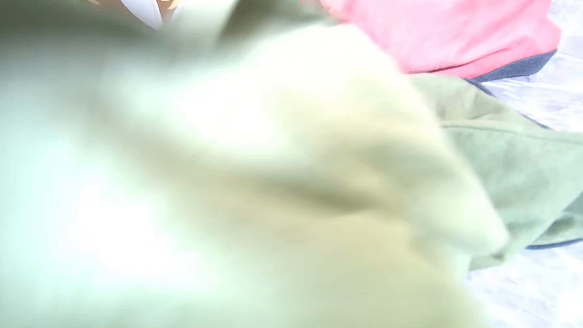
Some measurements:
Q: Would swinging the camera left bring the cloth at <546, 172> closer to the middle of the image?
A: No.
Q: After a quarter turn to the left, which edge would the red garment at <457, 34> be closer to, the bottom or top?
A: Top.
